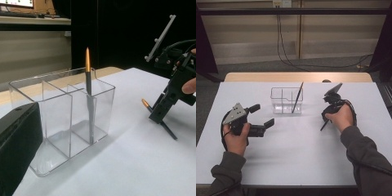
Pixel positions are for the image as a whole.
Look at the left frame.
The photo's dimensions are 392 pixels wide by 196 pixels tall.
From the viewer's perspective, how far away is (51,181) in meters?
0.207

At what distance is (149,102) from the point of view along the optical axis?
0.419 m

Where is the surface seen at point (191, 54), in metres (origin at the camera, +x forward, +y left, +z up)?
(0.275, -0.149, 0.069)

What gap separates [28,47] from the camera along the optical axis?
1566mm

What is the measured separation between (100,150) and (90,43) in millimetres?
1364

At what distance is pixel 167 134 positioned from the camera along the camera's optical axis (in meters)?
0.311

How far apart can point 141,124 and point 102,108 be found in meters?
0.118

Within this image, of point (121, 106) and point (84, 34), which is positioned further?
point (84, 34)

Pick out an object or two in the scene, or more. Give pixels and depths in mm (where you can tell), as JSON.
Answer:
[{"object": "standing brush", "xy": [89, 82], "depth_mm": 274}, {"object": "clear box", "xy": [57, 118]}]

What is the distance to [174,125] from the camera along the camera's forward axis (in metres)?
0.341

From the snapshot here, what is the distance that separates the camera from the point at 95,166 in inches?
9.20

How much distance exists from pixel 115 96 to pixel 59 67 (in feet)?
5.179

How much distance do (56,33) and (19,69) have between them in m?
0.505

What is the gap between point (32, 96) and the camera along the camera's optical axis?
22.4 centimetres

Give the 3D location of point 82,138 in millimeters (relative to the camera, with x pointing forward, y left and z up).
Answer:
(241, 20, -55)

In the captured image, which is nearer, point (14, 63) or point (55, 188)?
point (55, 188)

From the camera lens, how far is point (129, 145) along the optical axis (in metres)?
0.276

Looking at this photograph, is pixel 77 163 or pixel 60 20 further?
pixel 60 20
